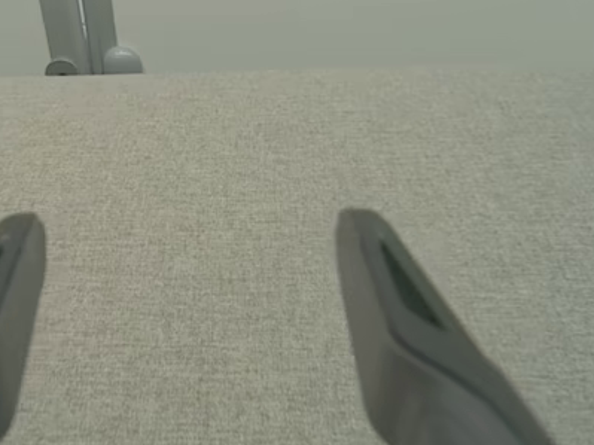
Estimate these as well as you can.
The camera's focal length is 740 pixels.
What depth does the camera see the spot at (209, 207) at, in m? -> That's 0.305 meters.
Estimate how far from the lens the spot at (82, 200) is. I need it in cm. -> The camera is 30.5 centimeters from the spot at (82, 200).
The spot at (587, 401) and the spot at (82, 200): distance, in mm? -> Roughly 199 millimeters in a straight line.
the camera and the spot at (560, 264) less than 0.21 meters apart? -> No
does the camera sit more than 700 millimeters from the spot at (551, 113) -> No
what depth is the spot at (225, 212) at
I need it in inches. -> Looks like 12.0 inches.
